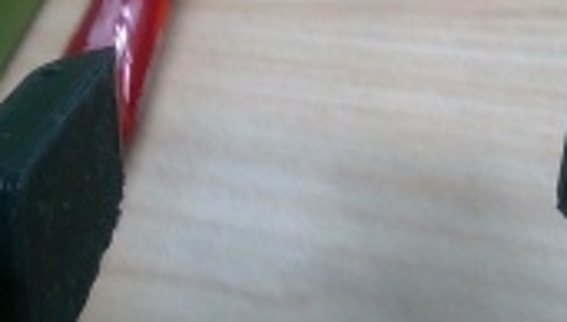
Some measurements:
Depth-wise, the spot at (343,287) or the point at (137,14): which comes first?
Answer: The spot at (343,287)
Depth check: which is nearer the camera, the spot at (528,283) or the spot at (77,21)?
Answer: The spot at (528,283)
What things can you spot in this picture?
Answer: I can see a shiny red object, a bit of something green in the corner, dark gripper fingers at the edges and a pale wood-grain surface.
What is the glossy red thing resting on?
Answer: It appears to be resting on the pale wood-grain surface.
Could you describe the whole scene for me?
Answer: This is a close, slightly blurry view of a pale surface with a wood-grain pattern, most of it empty. Dark gripper fingers come in from the left and right edges. Near the top left there is a glossy red object, with a patch of green in the corner.
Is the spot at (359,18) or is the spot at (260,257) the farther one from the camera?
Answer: The spot at (359,18)
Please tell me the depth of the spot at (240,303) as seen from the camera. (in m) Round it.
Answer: Roughly 0.15 meters
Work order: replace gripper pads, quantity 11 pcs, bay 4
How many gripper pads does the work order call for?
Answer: 11 pcs
